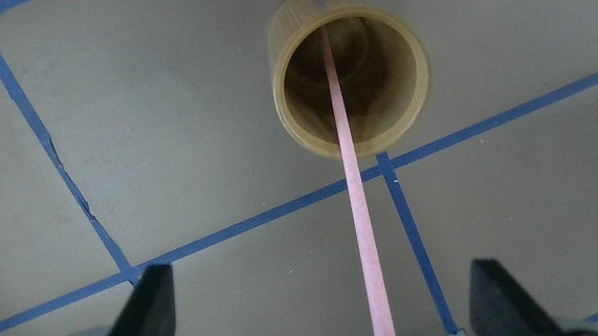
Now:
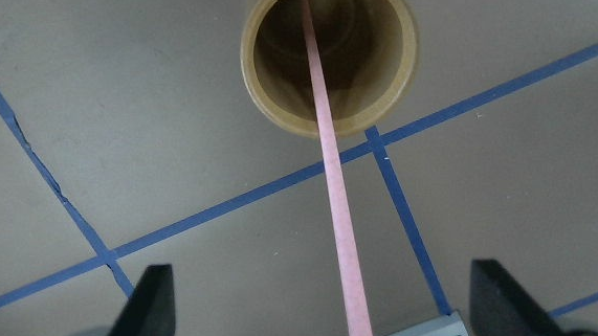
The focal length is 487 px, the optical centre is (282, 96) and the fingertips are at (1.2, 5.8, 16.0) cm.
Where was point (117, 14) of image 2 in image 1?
[150, 45]
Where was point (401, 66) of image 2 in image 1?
[414, 95]
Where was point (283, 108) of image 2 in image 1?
[308, 132]
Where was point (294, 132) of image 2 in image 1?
[319, 153]
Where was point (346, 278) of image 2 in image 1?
[369, 282]
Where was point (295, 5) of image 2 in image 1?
[315, 40]
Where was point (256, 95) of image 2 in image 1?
[285, 120]
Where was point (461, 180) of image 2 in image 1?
[466, 202]
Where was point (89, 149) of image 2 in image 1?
[118, 169]
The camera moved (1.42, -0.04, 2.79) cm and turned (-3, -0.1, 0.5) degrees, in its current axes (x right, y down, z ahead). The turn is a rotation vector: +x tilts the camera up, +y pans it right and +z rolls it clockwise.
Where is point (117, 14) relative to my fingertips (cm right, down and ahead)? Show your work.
Match in image 1: (150, 45)
Lens distortion: small
With the camera's turn undone = (150, 45) rotated by (3, 0.1, -0.5) degrees = (149, 20)
Disparity in x = 149 - 117 = 32 px
Pixels from centre = 149 - 282 = -133 px
Depth = (focal length · move right - pixels from centre · move ahead) / disparity = (487 · 1.42 - (-133) · 2.79) / 32 = (691.54 - (-371.07)) / 32 = 1062.61 / 32 = 33.2 cm
Right of the camera = (x - centre x) · depth / focal length = (117 - 282) · 33.2 / 487 = -11.2 cm
Down from the camera = (y - centre y) · depth / focal length = (14 - 96) · 33.2 / 487 = -5.6 cm
Offset = (right, down, depth) - fingertips = (-11.2, -5.6, 33.2) - (1.2, 5.8, 16.0) = (-12.4, -11.4, 17.2) cm
Between the fingers? no
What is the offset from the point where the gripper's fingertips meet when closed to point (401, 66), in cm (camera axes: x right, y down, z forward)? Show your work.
Match in image 1: (414, 95)
Lens distortion: small
With the camera's turn undone = (414, 95) rotated by (3, 0.1, -0.5) degrees = (415, 68)
Disparity in x = 415 - 401 = 14 px
Pixels from centre = 415 - 282 = 133 px
Depth = (focal length · move right - pixels from centre · move ahead) / disparity = (487 · 1.42 - 133 · 2.79) / 14 = (691.54 - 371.07) / 14 = 320.47 / 14 = 22.9 cm
Right of the camera = (x - centre x) · depth / focal length = (401 - 282) · 22.9 / 487 = 5.6 cm
Down from the camera = (y - centre y) · depth / focal length = (66 - 96) · 22.9 / 487 = -1.4 cm
Offset = (right, down, depth) - fingertips = (5.6, -1.4, 22.9) - (1.2, 5.8, 16.0) = (4.4, -7.2, 6.9) cm
Between the fingers? no
